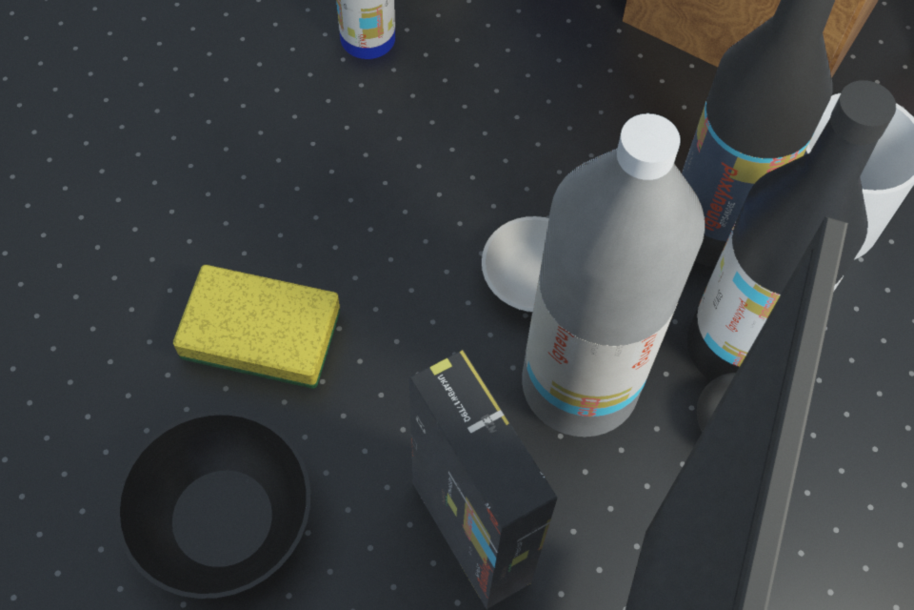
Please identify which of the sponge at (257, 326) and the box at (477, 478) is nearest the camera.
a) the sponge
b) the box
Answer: b
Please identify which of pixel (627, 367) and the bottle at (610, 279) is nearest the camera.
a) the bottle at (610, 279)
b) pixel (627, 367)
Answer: a
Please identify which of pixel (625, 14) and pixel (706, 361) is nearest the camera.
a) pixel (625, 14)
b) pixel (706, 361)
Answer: b
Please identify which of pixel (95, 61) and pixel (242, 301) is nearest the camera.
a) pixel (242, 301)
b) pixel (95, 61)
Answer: a
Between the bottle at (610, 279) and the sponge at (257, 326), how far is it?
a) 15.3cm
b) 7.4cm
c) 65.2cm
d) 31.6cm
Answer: d
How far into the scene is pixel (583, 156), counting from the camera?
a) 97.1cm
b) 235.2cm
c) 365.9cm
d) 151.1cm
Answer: a
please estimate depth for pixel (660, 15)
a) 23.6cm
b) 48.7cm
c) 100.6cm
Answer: c
